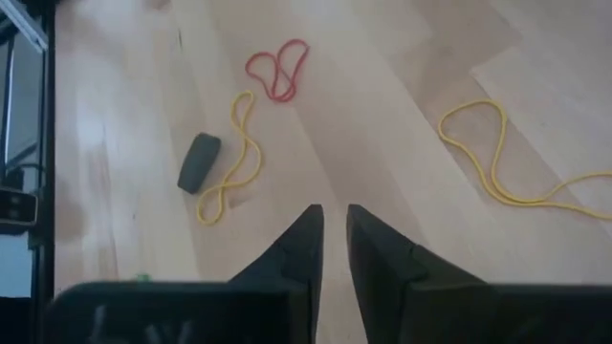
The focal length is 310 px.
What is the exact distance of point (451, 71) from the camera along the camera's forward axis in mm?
253

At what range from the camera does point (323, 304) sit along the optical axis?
0.231 metres

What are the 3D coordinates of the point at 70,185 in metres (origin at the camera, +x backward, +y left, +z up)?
(-0.383, 0.291, -0.019)

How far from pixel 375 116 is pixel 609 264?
0.177 meters

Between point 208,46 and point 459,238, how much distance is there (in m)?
0.336

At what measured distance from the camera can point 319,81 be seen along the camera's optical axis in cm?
29.8

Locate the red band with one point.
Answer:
(278, 69)

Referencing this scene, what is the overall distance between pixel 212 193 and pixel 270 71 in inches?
5.47

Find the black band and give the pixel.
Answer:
(198, 161)

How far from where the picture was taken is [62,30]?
1.740 ft

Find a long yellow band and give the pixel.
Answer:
(244,147)

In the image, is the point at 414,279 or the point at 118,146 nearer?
the point at 414,279

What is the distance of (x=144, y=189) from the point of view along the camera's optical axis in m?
0.334

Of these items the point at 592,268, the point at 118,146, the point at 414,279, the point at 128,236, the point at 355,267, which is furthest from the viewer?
the point at 118,146

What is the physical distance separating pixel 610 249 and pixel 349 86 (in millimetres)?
212

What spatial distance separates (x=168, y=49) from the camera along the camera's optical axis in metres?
0.400

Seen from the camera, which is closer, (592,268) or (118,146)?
(592,268)

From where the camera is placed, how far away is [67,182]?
388 mm

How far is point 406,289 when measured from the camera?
2.49 inches

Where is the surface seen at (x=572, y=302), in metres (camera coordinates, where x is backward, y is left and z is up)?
(-0.034, -0.030, -0.015)
